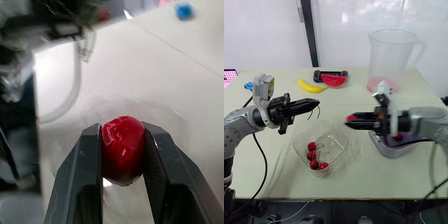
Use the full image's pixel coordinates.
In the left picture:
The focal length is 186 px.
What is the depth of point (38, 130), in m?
0.392
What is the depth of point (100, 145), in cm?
7.5
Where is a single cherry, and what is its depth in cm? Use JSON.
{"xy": [123, 148], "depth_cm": 7.5}
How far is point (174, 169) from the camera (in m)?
0.060
